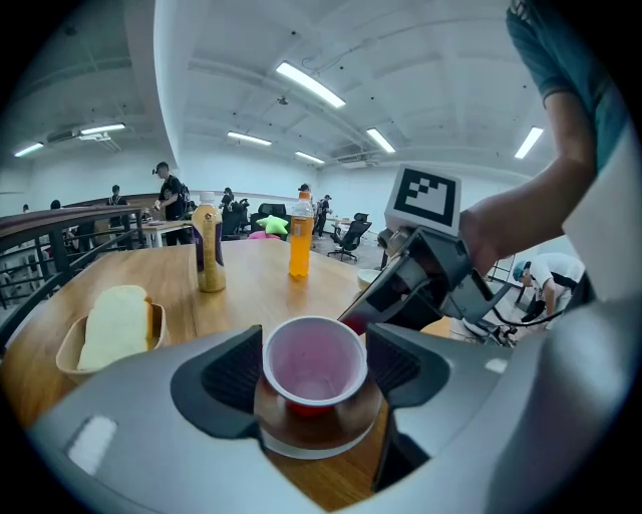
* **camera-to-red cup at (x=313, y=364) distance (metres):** 0.11
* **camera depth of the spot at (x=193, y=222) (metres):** 0.25
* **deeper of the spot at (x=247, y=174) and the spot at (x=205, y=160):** spot at (x=247, y=174)
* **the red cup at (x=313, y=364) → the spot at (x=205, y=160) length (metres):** 5.75
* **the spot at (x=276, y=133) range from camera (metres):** 3.84
